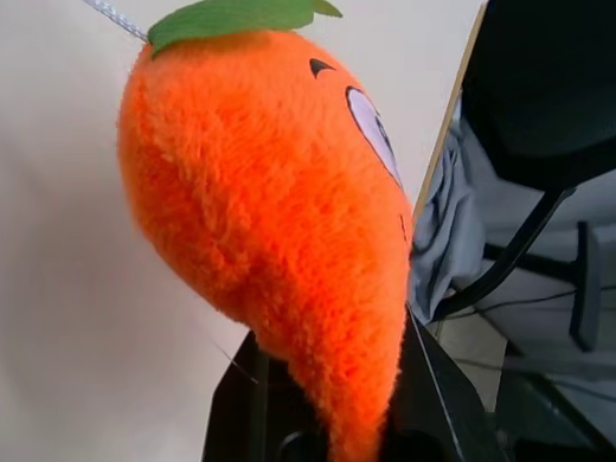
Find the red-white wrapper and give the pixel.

Red-white wrapper not visible

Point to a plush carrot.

(277, 183)

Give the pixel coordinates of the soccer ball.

No soccer ball in view

